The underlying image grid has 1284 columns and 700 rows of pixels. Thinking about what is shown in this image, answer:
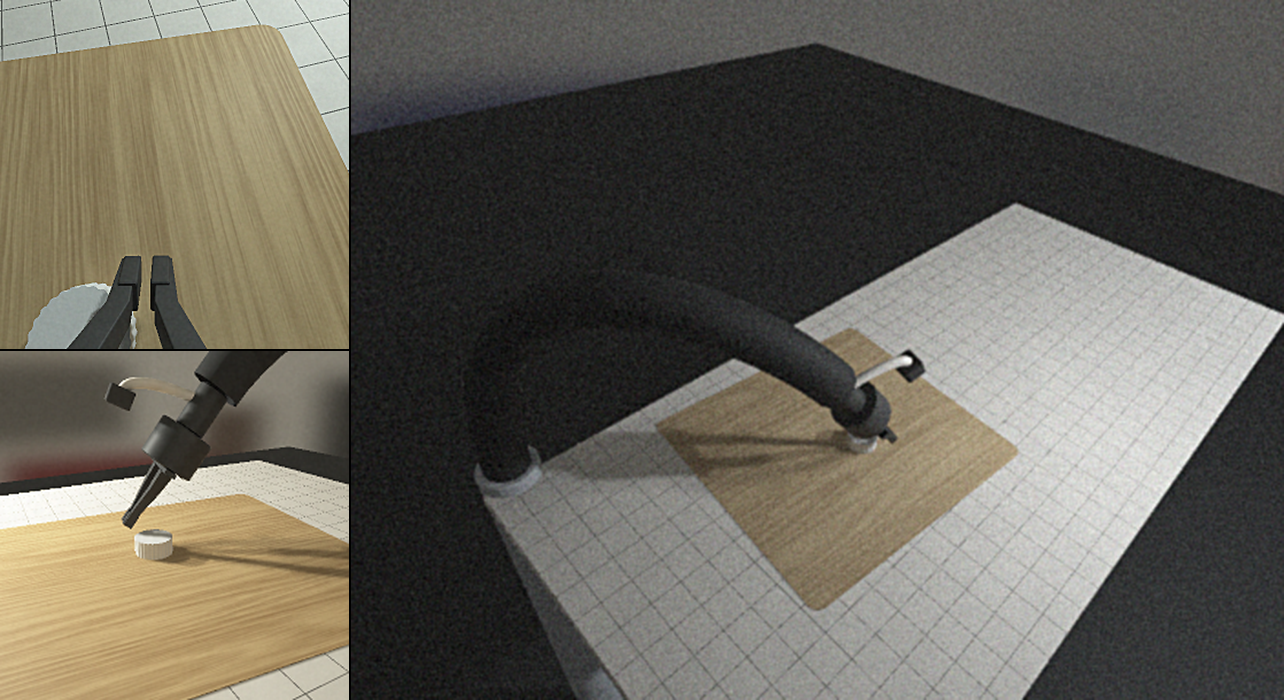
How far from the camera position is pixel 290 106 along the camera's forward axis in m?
0.206

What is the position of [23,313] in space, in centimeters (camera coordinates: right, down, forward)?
(-8.4, 7.6, 16.7)

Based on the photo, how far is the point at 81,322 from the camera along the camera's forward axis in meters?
0.146

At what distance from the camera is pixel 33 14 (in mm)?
236

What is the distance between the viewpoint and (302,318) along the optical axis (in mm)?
167

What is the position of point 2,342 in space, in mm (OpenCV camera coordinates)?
(-92, 88, 164)

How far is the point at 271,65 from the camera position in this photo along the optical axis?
21.8 centimetres

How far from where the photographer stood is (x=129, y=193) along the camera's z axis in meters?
0.187

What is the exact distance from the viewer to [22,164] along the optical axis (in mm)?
192

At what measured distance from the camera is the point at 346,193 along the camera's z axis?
0.187 meters

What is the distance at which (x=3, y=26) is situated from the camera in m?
0.232
